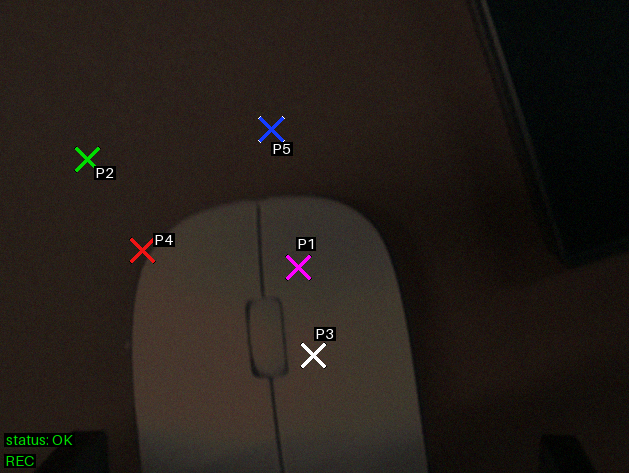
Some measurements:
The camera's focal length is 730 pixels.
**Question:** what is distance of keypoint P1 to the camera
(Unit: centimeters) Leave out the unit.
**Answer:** 15.1

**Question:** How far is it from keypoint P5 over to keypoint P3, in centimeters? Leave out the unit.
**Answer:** 5.1

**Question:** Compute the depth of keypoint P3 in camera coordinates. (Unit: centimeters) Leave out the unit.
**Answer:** 14.9

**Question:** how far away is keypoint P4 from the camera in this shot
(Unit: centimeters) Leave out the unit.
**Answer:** 17.1

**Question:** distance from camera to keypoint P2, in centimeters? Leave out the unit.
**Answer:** 16.9

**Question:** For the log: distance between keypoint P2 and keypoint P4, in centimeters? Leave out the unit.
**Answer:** 2.4

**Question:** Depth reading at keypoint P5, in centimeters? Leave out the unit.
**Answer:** 16.5

